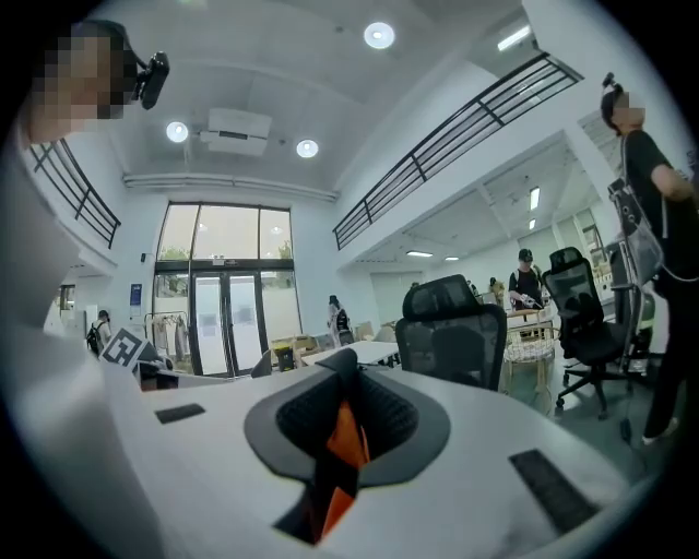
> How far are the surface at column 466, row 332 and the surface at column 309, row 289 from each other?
The straight-line distance between the surface at column 466, row 332 and the surface at column 309, row 289 is 390.3 cm.
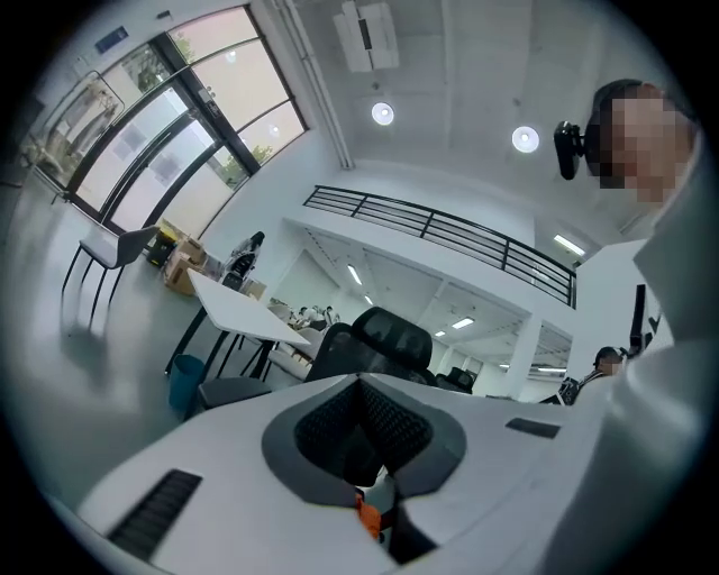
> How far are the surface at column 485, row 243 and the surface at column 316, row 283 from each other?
The straight-line distance between the surface at column 485, row 243 and the surface at column 316, row 283 is 507.3 cm.
